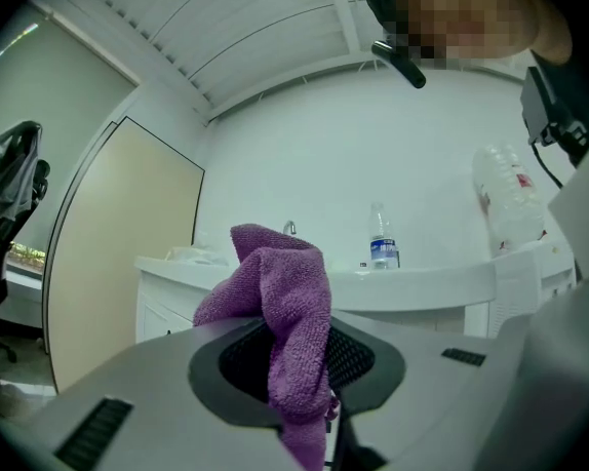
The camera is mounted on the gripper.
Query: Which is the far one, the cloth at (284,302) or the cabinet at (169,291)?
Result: cabinet
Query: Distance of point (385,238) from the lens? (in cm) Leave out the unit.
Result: 33.3
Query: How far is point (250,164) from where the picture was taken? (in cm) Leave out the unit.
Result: 115.5
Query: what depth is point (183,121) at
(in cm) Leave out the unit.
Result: 142.1
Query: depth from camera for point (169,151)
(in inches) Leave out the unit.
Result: 41.8
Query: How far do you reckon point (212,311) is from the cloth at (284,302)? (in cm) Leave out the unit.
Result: 4.5
